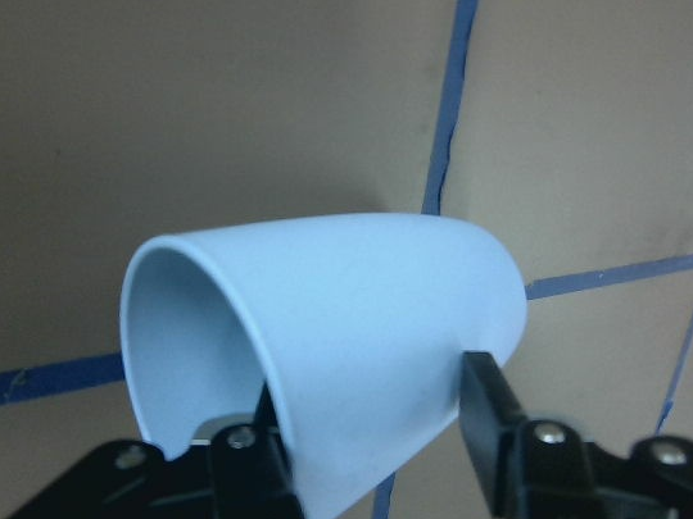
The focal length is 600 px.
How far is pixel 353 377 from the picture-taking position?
133 millimetres

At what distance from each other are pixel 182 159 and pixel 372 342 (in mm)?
80

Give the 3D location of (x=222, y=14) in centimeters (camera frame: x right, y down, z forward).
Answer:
(-3.5, -6.8, 16.5)

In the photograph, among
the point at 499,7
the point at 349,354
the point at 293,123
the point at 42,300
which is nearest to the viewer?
the point at 349,354

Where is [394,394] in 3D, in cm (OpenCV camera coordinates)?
(1.1, 3.1, 14.1)

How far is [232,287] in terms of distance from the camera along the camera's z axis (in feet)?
0.408

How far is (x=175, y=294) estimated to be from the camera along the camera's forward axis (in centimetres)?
17.0

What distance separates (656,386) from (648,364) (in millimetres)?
26

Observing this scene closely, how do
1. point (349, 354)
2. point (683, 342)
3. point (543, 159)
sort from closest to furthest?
point (349, 354), point (543, 159), point (683, 342)

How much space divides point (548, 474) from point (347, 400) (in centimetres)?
4.6

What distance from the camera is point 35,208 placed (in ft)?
0.511

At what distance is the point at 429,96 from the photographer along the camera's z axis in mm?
214

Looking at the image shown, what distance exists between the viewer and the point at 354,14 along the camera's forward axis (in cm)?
18.7

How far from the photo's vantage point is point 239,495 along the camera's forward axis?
91mm

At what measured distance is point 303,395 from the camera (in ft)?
0.403

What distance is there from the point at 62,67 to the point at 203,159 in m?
0.045

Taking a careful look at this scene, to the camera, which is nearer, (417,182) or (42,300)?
(42,300)

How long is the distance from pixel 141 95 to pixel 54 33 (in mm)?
25

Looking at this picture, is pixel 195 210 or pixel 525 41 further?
pixel 525 41

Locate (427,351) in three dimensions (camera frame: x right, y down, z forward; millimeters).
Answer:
(20, 23, 150)

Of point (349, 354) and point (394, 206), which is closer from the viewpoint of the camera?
point (349, 354)

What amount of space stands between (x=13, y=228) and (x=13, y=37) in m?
0.048

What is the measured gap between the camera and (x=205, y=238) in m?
0.138
